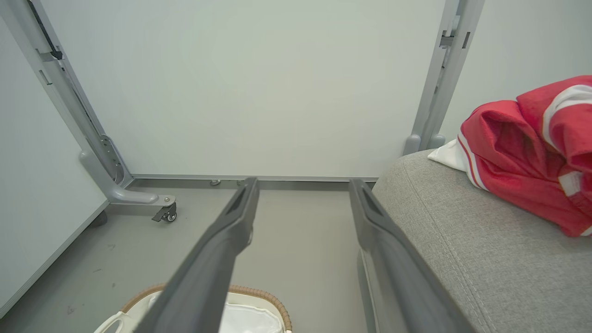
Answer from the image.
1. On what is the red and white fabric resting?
On the grey upholstered surface.
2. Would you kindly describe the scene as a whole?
The view is of an indoor area with a grey floor, enclosed by white panels on metal frames, one of which has a visible caster wheel. A crumpled red and white cloth item lies on a grey upholstered piece at the right, and a white-lined container with a tan rim is partly visible at the bottom. Two dark gripper fingers extend into the view from the lower edge.
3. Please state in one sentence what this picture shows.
The picture shows a gripper's two fingers in front of white panels, with a red and white cloth item on a grey upholstered surface to the right and part of a light-coloured container below.
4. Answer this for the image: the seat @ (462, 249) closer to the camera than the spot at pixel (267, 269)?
Yes.
